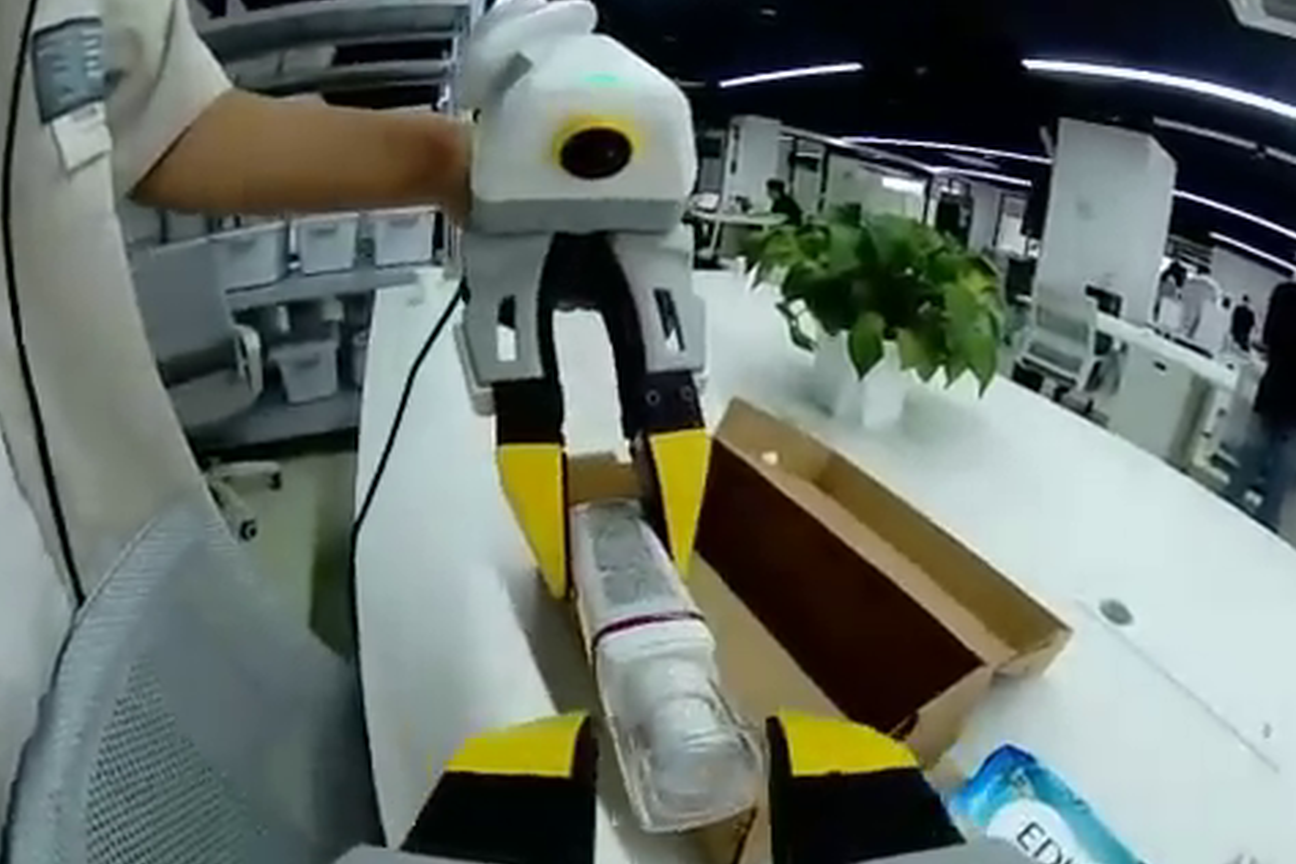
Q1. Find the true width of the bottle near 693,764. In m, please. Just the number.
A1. 0.027

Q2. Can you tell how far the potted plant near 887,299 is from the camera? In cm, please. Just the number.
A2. 65.2

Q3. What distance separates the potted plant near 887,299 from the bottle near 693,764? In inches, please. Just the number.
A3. 26.1

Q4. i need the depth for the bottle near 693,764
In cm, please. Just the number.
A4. 9.6

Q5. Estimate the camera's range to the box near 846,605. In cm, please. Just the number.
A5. 34.8

